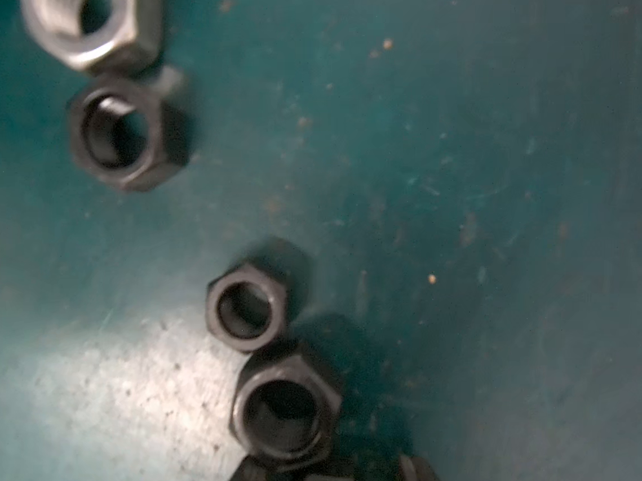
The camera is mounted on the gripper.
Question: how wide the tiny black hexagonal metal nut at column 247, row 293 is?
Answer: Looks like 19 millimeters.

